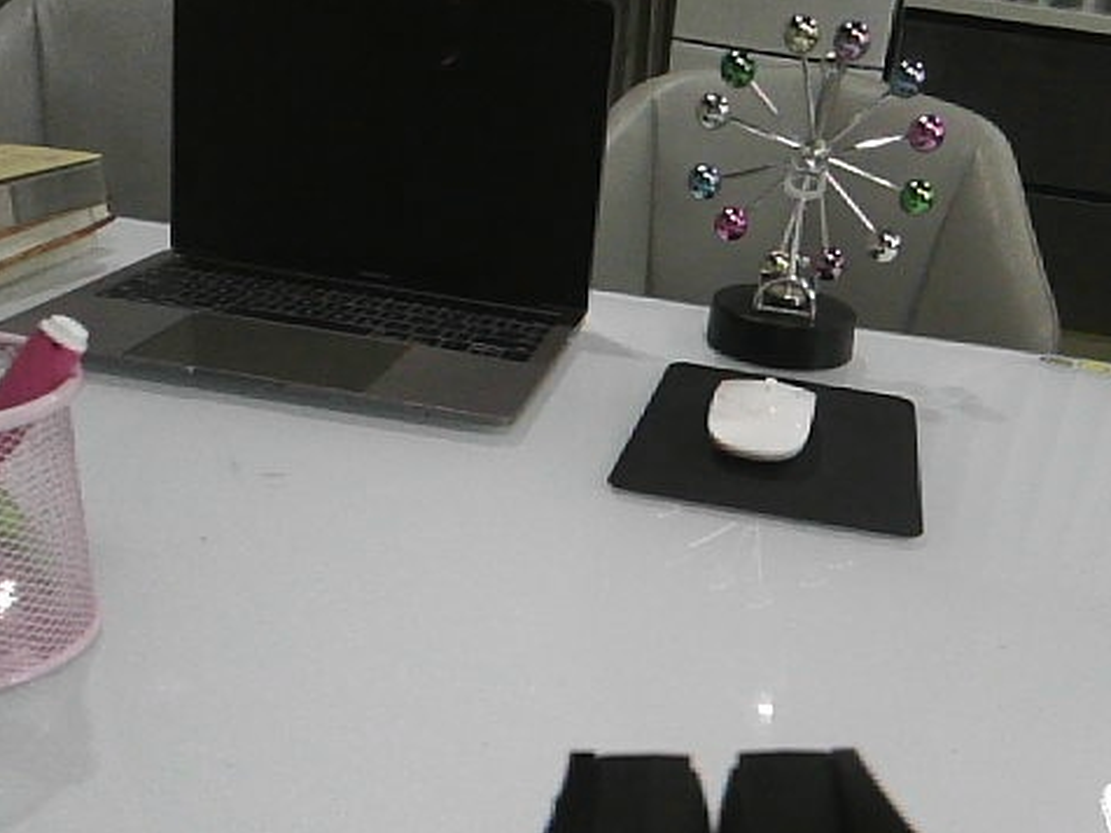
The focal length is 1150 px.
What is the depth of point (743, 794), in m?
0.110
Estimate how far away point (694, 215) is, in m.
1.050
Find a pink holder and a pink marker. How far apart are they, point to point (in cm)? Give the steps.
Pink holder: at (15, 530), depth: about 37.6 cm
Pink marker: at (29, 367), depth: about 37.7 cm
Gap across the image: about 5.3 cm
Depth gap = 37.7 - 37.6 = 0.1 cm
Straight-line distance = sqrt(gap across the image^2 + depth gap^2) = sqrt(5.3^2 + 0.1^2) = 5.3 cm
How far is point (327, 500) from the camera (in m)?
0.541
